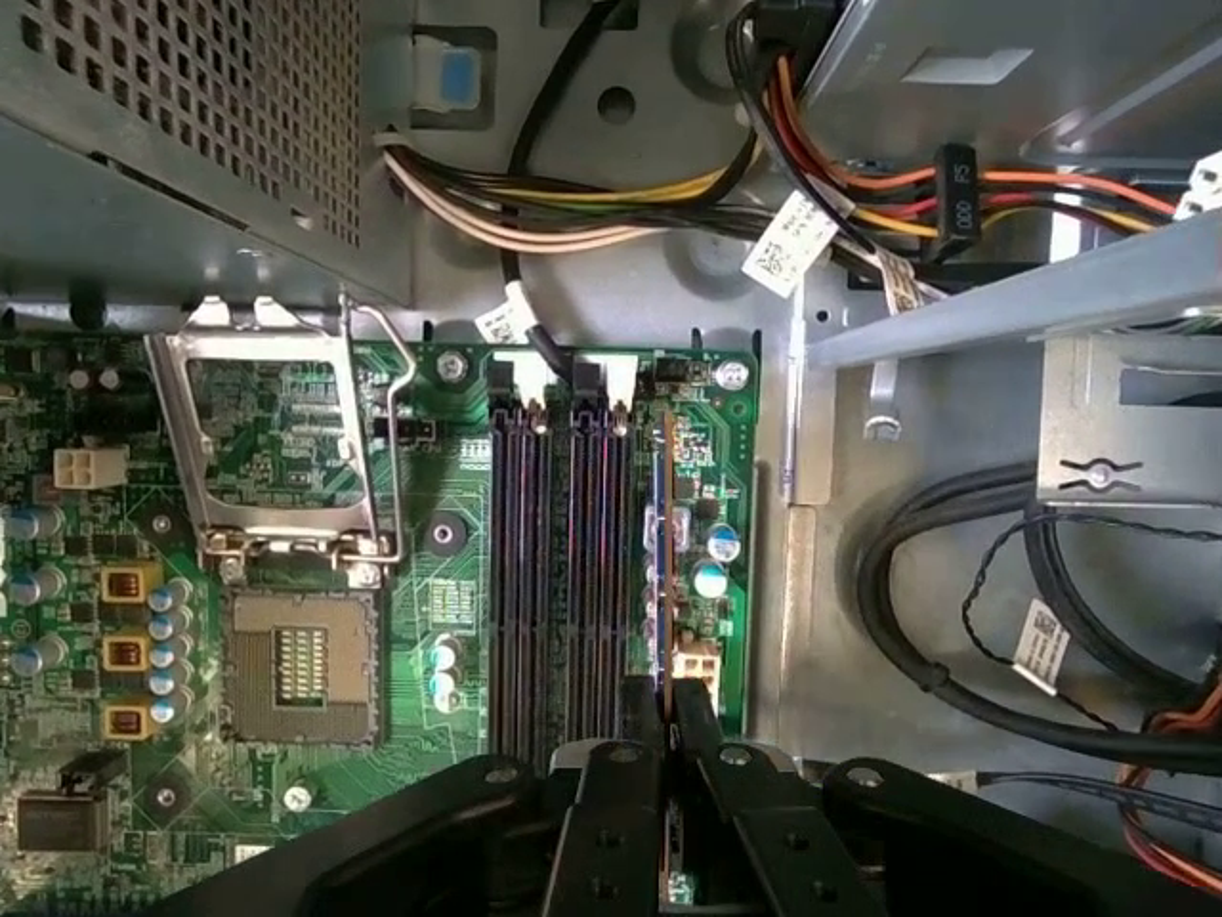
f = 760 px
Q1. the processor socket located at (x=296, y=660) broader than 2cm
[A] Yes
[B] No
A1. A

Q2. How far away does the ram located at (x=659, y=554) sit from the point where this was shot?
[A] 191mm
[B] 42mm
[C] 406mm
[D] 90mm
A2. A

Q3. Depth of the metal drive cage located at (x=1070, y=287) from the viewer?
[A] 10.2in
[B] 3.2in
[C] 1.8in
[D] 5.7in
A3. B

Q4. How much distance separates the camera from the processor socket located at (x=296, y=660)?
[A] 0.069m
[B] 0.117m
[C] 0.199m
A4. C

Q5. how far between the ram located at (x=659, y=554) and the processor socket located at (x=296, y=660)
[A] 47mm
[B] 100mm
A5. B

